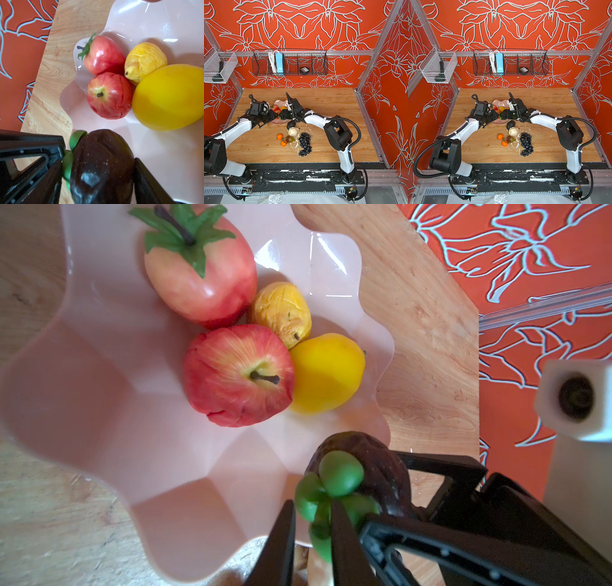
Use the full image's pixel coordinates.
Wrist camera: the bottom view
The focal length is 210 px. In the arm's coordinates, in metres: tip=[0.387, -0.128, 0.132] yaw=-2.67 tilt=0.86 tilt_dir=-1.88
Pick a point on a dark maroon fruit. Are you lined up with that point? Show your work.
Dark maroon fruit: pixel (381, 465)
Where the gripper would land if lowered straight down: (297, 502)
Error right in the picture ~ 0.037 m
Error up in the picture ~ 0.015 m
Picture right, in the arm's axes = (cos(yaw), sin(yaw)) = (cos(-2.67), sin(-2.67)) = (-0.891, -0.454)
Picture up, in the arm's axes = (-sin(yaw), cos(yaw)) = (0.454, -0.891)
Move = error right * picture right + error up * picture up = 0.037 * (-0.891, -0.454) + 0.015 * (0.454, -0.891) = (-0.026, -0.030) m
Target = tip + move = (0.387, -0.128) + (-0.026, -0.030) = (0.361, -0.158) m
Distance to move = sqrt((-0.026)**2 + (-0.030)**2) = 0.040 m
Lined up (within 0.02 m)? 0.040 >= 0.02, so no
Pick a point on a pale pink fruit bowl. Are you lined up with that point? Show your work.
Pale pink fruit bowl: pixel (100, 403)
Where the gripper would land if lowered straight down: (297, 502)
Error right in the picture ~ -0.077 m
Error up in the picture ~ 0.046 m
Picture right, in the arm's axes = (cos(yaw), sin(yaw)) = (cos(-2.67), sin(-2.67)) = (-0.891, -0.454)
Picture up, in the arm's axes = (-sin(yaw), cos(yaw)) = (0.454, -0.891)
Move = error right * picture right + error up * picture up = -0.077 * (-0.891, -0.454) + 0.046 * (0.454, -0.891) = (0.089, -0.006) m
Target = tip + move = (0.387, -0.128) + (0.089, -0.006) = (0.476, -0.134) m
Distance to move = sqrt(0.089**2 + (-0.006)**2) = 0.089 m
Lined up (within 0.02 m)? 0.089 >= 0.02, so no
